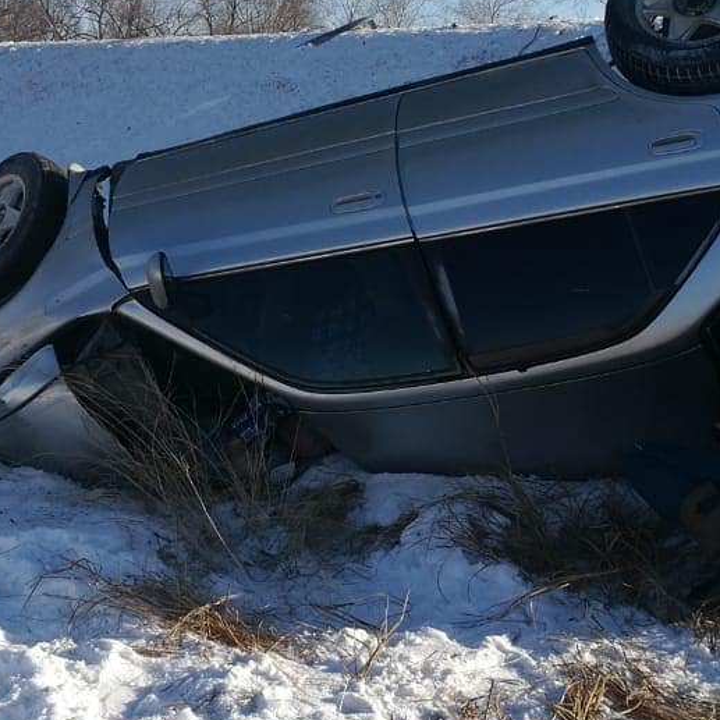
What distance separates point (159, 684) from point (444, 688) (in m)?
0.76

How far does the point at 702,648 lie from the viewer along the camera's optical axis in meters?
3.18

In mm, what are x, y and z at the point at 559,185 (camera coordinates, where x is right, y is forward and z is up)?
(613, 3464, 542)

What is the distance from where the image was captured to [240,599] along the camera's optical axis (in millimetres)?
3425

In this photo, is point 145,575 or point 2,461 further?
point 2,461

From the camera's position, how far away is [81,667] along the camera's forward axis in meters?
2.95

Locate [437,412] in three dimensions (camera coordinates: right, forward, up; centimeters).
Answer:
(26, 370, -18)

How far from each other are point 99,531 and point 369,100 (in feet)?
6.04

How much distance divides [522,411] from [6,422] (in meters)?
2.05

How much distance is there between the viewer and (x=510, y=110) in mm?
3648

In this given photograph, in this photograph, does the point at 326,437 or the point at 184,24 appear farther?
the point at 184,24

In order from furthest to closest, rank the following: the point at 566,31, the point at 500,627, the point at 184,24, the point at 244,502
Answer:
the point at 184,24
the point at 566,31
the point at 244,502
the point at 500,627

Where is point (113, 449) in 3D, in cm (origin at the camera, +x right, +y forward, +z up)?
(-92, 404, -33)

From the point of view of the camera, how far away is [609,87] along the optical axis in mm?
3558

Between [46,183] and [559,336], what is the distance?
85.0 inches

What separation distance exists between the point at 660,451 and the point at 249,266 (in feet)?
4.81

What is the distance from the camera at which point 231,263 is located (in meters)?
3.80

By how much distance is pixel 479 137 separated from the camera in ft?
11.9

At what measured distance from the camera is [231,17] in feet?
135

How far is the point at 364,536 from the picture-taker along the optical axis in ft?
12.3

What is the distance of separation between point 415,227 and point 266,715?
162 cm

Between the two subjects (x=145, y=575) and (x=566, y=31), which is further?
(x=566, y=31)

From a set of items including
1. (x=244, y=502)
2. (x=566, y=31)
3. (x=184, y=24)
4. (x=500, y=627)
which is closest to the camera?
(x=500, y=627)
